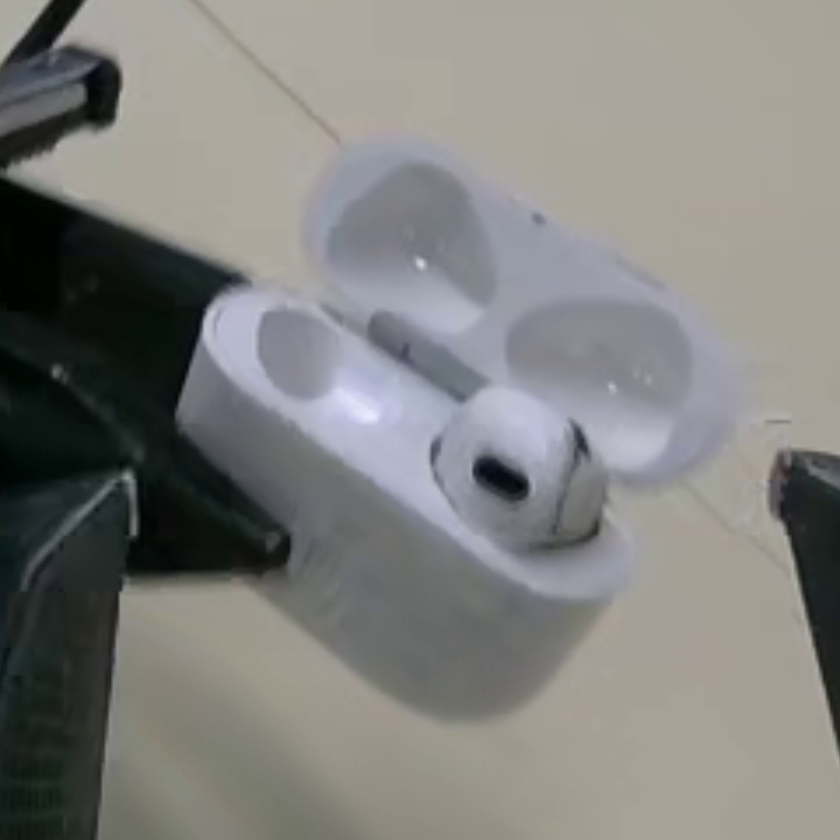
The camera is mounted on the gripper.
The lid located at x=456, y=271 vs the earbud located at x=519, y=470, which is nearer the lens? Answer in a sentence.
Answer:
Between the lid located at x=456, y=271 and the earbud located at x=519, y=470, the lens is nearest to the earbud.
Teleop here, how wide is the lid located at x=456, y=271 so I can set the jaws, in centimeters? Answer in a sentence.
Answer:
Width-wise, the lid located at x=456, y=271 comes in at 1.9 centimeters.
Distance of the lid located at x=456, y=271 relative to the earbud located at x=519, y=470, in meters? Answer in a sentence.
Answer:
The distance of the earbud located at x=519, y=470 from the lid located at x=456, y=271 is about 0.029 meters.
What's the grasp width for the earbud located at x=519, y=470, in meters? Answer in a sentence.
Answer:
A grasp on the earbud located at x=519, y=470 requires a jaw opening of about 0.016 meters.
